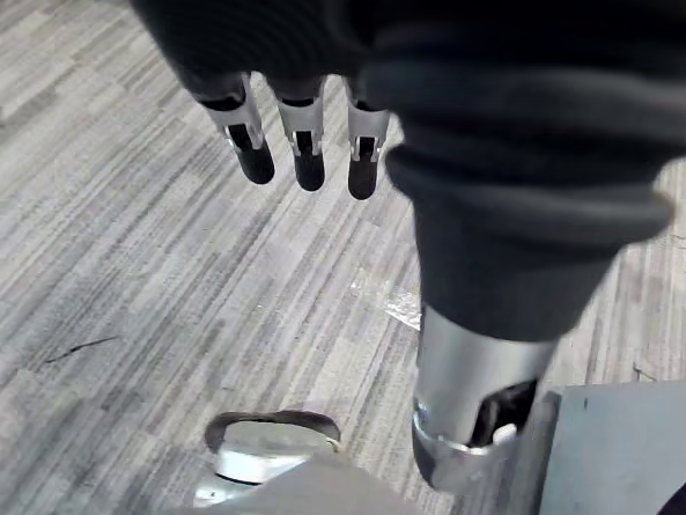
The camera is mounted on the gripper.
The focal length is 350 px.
Depth to point (341,392), please. About 51.9 cm.
Depth to point (319,352), please. About 53.9 cm.
Depth to point (174,311), please. About 53.5 cm.
Depth to point (64,270), please. About 53.9 cm.
Depth to point (145,56), please. About 72.8 cm.
